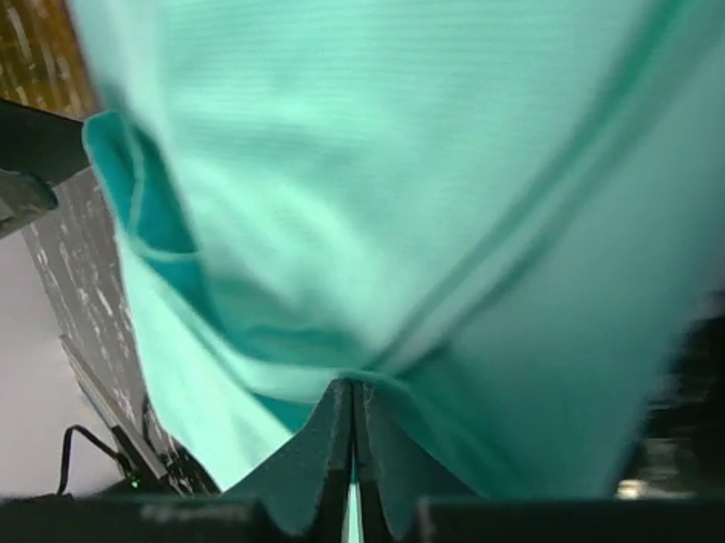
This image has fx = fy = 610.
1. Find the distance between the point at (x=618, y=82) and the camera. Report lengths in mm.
About 79 millimeters from the camera.
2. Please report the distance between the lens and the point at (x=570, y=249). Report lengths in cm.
It's 9.5 centimeters away.
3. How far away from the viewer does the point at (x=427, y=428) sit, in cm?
12.9 centimeters.
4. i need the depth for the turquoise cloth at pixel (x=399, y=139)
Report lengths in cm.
11.0 centimeters from the camera.
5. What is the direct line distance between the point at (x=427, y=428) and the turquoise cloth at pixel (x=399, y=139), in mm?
Just about 61 millimeters.
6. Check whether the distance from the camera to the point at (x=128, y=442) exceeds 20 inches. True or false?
true
